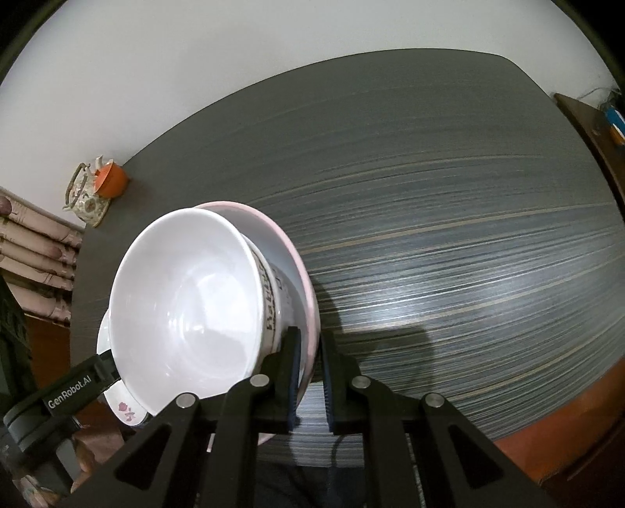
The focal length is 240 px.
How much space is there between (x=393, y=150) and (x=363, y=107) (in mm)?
81

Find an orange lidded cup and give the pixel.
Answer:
[111,180]

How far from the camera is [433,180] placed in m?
0.172

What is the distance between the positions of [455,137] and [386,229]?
0.413 ft

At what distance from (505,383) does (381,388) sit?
0.121 metres

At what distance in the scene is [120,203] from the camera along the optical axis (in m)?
0.365

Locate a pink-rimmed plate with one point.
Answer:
[273, 222]

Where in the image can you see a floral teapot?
[84,195]

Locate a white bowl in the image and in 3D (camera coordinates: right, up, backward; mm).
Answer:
(187,289), at (-75, -13, -133)

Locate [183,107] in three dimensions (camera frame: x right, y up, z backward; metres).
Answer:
(-0.250, 0.312, -0.346)

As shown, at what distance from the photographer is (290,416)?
0.064 m

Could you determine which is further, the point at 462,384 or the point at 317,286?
the point at 317,286

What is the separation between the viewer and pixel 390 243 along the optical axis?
169mm

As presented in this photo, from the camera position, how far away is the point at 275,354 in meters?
0.092

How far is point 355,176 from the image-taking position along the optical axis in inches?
7.78

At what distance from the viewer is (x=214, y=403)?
0.216 ft

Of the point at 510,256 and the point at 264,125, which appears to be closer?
the point at 510,256

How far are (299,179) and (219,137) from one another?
0.181 meters

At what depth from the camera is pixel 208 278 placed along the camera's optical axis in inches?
5.27

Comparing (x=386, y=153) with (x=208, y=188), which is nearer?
(x=386, y=153)

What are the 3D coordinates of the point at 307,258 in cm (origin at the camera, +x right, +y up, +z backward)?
(-0.4, 0.7, -18.7)
